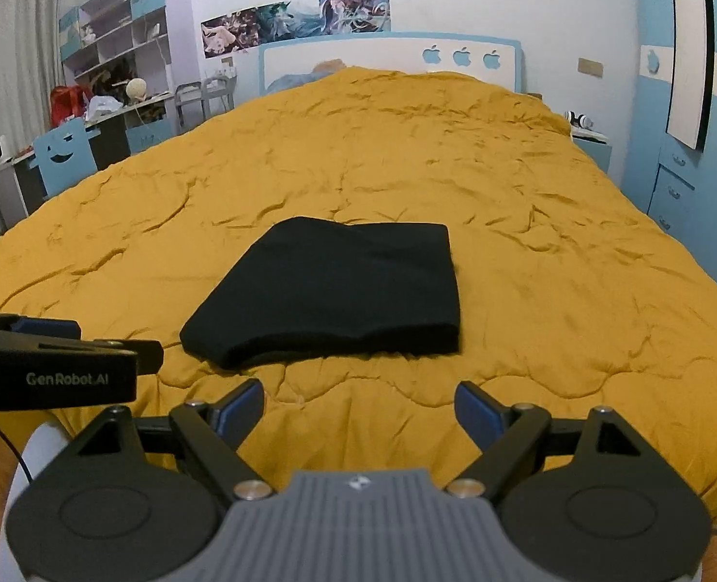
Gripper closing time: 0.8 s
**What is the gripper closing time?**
The gripper closing time is 0.8 s.

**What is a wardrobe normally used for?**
A wardrobe is normally used for storing clothes.

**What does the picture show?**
A folded black cloth lies on a bed with a yellow quilt, seen from behind a gripper in a bedroom with blue and white furniture.

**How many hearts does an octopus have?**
An octopus has three hearts.

**Pixel 513,73 closer than the point located at 336,289?**
No.

**how far away is pixel 538,21 from the camera in this shot
Answer in feet. Tell me briefly.**
Roughly 4.5 ft from the viewpoint.

**How far into the scene is pixel 501,49, counting from the camera (feet)? Tell me briefly.**
4.9 ft or so.

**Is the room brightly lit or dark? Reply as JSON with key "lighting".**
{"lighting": "bright"}

